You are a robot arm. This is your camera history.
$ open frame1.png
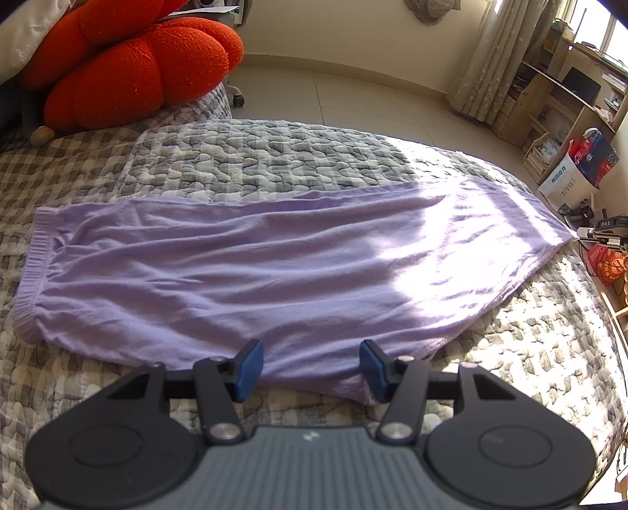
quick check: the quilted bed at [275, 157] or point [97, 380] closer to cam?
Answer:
point [97, 380]
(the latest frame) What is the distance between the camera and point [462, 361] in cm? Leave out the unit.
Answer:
18.5
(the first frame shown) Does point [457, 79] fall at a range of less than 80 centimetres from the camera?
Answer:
No.
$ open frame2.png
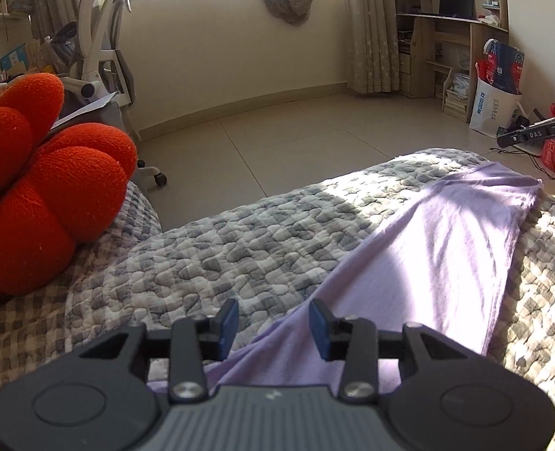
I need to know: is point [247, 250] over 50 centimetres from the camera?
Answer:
No.
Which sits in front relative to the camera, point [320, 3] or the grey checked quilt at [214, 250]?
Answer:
grey checked quilt at [214, 250]
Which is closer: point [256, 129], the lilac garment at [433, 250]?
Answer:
lilac garment at [433, 250]
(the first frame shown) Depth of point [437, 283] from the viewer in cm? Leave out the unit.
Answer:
21.2
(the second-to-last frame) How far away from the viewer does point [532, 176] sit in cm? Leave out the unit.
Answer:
146.6
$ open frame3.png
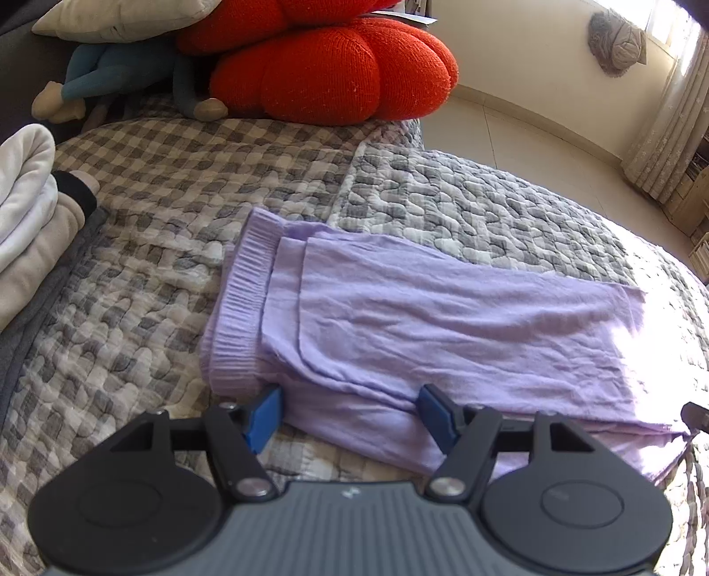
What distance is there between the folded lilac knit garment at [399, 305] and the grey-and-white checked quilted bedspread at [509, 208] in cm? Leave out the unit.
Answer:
19.2
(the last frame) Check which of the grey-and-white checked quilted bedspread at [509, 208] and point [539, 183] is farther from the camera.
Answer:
point [539, 183]
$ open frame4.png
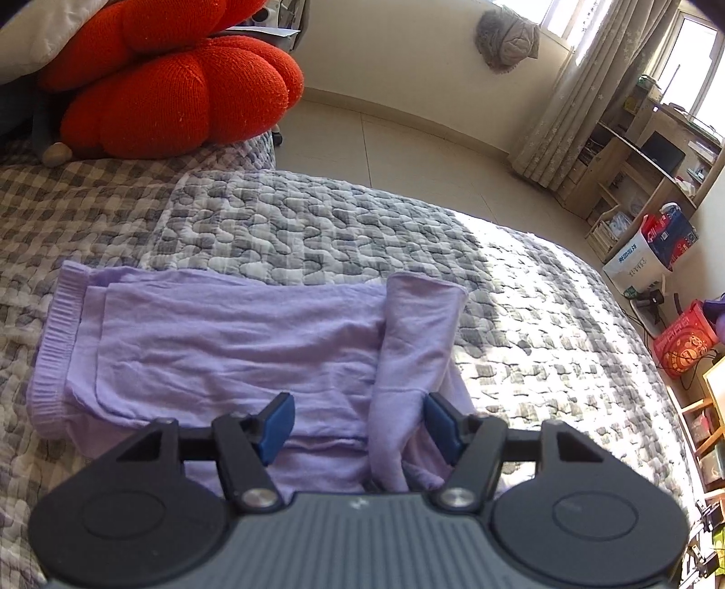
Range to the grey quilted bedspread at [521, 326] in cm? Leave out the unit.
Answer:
28.9
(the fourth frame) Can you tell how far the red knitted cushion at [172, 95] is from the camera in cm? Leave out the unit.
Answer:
25.3
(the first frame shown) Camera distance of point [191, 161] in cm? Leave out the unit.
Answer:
26.0
